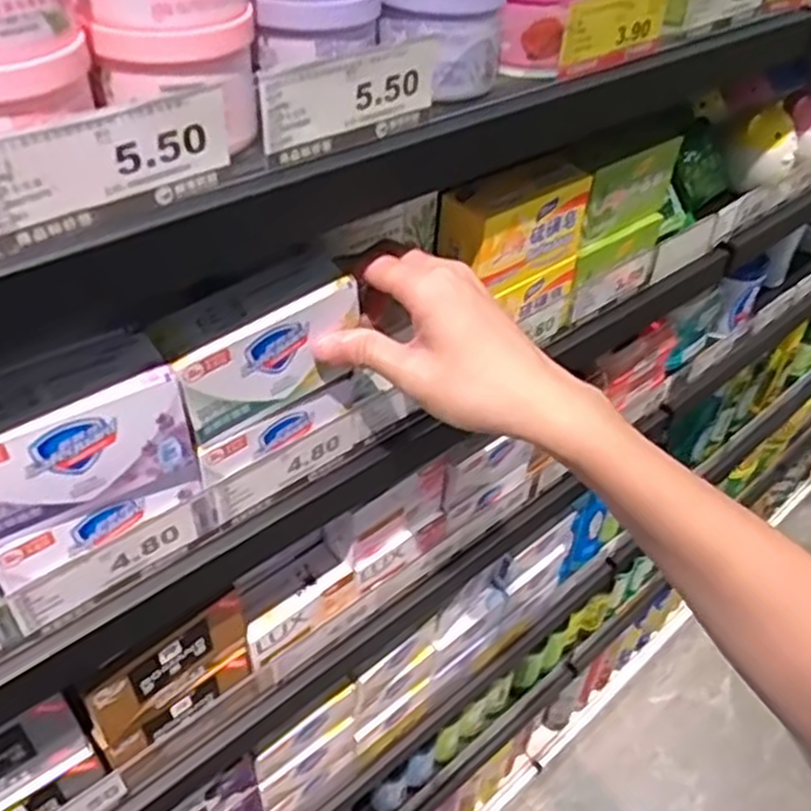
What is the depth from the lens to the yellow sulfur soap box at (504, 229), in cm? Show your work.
Opposite edges: (435, 249), (591, 187)
True size across the view ≈ 10.9 cm
Size in the image = √((591 - 435)² + (249 - 187)²) = 168 px
Focal length ≈ 780 px
Distance from the camera = focal length × true size / size in the image = 780 × 10.9 / 168 = 50.6 cm
